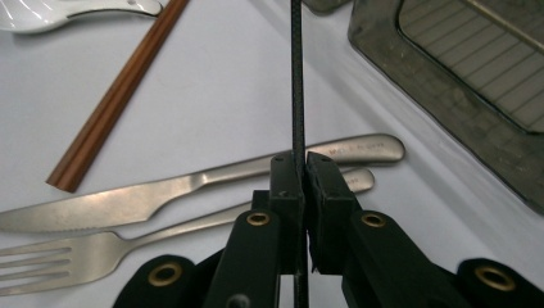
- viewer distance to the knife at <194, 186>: 14.7 cm.
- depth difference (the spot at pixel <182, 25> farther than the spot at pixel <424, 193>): 7.2 cm.
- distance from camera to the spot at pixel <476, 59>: 16.6 cm.
